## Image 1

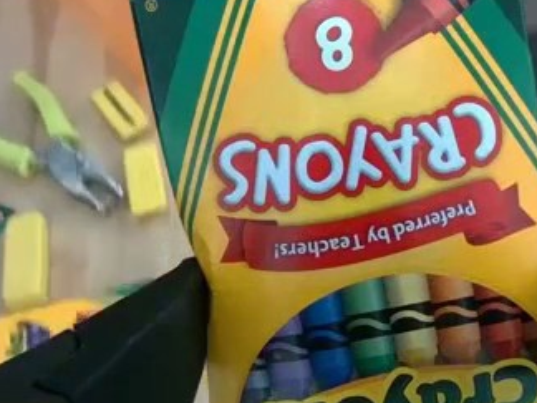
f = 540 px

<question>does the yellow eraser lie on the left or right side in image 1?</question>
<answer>left</answer>
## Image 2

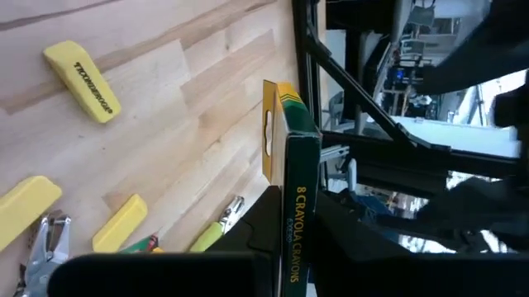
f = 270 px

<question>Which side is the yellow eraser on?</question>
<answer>left</answer>
